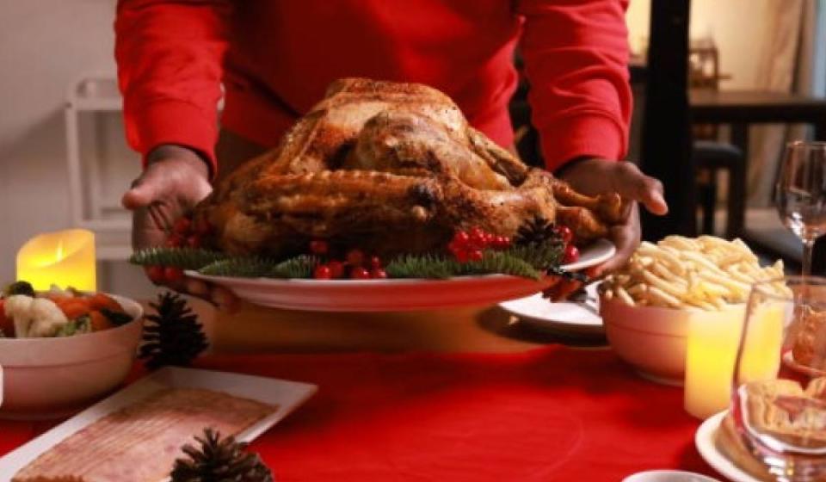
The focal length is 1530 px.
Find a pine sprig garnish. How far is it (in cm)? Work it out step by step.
Pixel: (460, 268)
Opposite edges: (385, 268), (538, 269)
Size in pixels = √((538 − 385)² + (269 − 268)²) = 153 px
Physical size ≈ 12.6 cm
Depth = focal length × physical size / size in pixels = 1530 × 12.6 / 153 = 126.0 cm
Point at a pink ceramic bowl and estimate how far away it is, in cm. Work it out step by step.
Pixel: (655, 336)
Opposite edges: (607, 336), (741, 317)
Size in pixels = √((741 − 607)² + (336 − 317)²) = 135 px
Physical size ≈ 12.4 cm
Depth = focal length × physical size / size in pixels = 1530 × 12.4 / 135 = 140.5 cm
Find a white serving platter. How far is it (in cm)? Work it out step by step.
Pixel: (397, 287)
Opposite edges: (187, 274), (613, 253)
Size in pixels = √((613 − 187)² + (274 − 253)²) = 427 px
Physical size ≈ 35.1 cm
Depth = focal length × physical size / size in pixels = 1530 × 35.1 / 427 = 125.8 cm
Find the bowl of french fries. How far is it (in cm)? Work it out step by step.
Pixel: (675, 298)
Opposite edges: (610, 342), (748, 248)
Size in pixels = √((748 − 610)² + (342 − 248)²) = 167 px
Physical size ≈ 15.4 cm
Depth = focal length × physical size / size in pixels = 1530 × 15.4 / 167 = 141.1 cm
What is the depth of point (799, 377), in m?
1.101
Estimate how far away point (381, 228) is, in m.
1.307
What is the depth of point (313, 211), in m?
1.302
